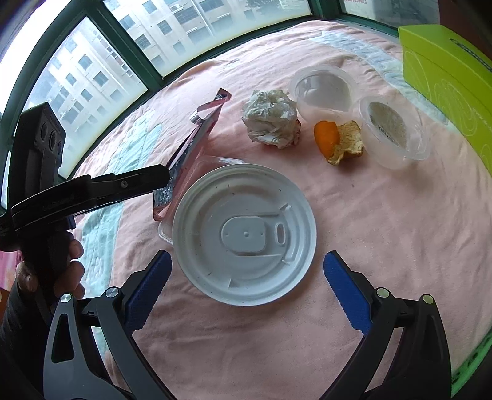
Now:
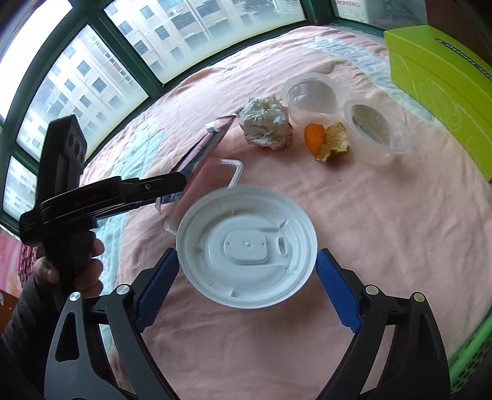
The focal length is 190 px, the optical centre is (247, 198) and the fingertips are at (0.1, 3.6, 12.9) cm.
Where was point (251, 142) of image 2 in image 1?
[255, 140]
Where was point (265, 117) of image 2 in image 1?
[272, 111]
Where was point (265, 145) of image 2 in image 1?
[270, 142]
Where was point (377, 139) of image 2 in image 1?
[394, 141]
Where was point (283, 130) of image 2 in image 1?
[291, 126]
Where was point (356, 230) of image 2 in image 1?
[370, 242]
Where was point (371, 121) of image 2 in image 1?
[388, 120]
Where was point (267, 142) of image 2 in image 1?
[273, 139]
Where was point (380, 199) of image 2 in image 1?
[395, 208]
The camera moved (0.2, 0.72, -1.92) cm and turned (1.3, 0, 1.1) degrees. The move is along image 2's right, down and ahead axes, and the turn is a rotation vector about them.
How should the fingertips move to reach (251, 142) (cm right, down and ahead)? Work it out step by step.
In image 1: (255, 140)
Lens distortion: small
Corrected for the turn = (255, 140) rotated by (-1.3, 0, -1.1) degrees = (254, 145)
Shift in x = 254 - 251 = 3 px, too small to triangulate
Depth ≈ 19.5 cm
Right of the camera ≈ 0.4 cm
Down from the camera ≈ -5.9 cm
From the fingertips = (right, down, depth) - fingertips = (0.4, -5.9, 19.5) - (0.1, 3.6, 12.9) = (0.3, -9.5, 6.6) cm
Between the fingers? no
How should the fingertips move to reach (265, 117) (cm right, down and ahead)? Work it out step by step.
In image 1: (272, 111)
Lens distortion: small
Corrected for the turn = (272, 111) rotated by (-1.3, 0, -1.1) degrees = (270, 116)
Shift in x = 270 - 265 = 5 px, too small to triangulate
Depth ≈ 16.3 cm
Right of the camera ≈ 1.6 cm
Down from the camera ≈ -7.5 cm
From the fingertips = (right, down, depth) - fingertips = (1.6, -7.5, 16.3) - (0.1, 3.6, 12.9) = (1.5, -11.1, 3.4) cm
Between the fingers? no
